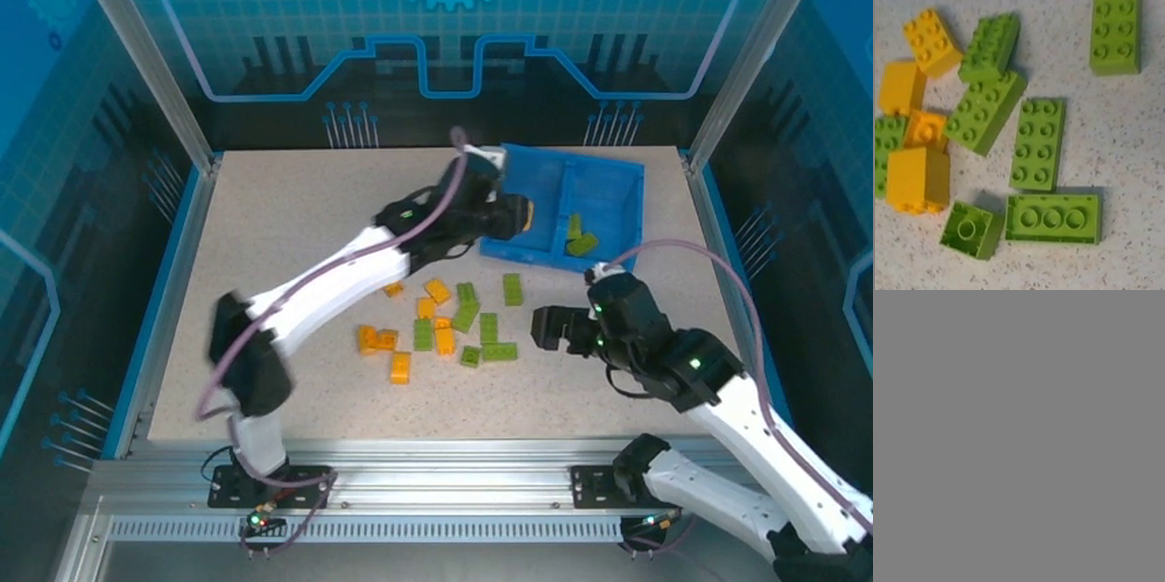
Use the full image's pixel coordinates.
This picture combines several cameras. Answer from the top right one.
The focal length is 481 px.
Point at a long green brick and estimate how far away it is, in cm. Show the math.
Position in the image: (1115, 27)
Edge pixels: (1092, 27), (1141, 27)
Size in the image = 1141 - 1092 = 49 px
Physical size ~ 3.3 cm
Distance from the camera = focal length * physical size / size in the image = 481 * 3.3 / 49 = 32.4 cm
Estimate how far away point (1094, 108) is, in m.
0.337
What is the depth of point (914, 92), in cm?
37.4
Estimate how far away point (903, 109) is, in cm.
37.2
